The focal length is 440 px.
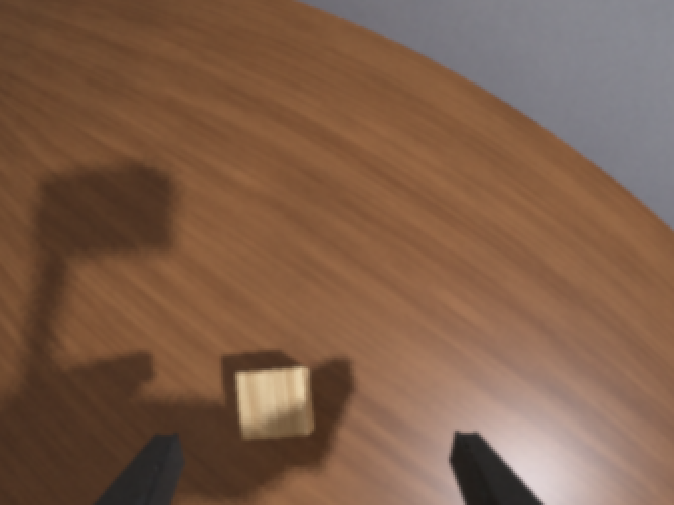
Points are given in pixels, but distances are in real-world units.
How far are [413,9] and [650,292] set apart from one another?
0.575 meters

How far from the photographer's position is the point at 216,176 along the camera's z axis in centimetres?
19.9

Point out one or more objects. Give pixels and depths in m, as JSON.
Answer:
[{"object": "block", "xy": [274, 403], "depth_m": 0.145}]

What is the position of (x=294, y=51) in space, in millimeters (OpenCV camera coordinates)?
(-21, -108, 219)

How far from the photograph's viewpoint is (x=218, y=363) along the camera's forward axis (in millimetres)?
174

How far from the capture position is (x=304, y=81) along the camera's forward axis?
8.35 inches

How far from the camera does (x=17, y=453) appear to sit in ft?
0.540

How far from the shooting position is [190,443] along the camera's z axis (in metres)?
0.165

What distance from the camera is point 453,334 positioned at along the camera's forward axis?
6.82 inches

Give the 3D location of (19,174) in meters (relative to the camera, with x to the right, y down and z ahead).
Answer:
(-0.183, -0.054, 0.210)

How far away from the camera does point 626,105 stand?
1.580ft

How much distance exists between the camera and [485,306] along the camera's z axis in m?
0.176
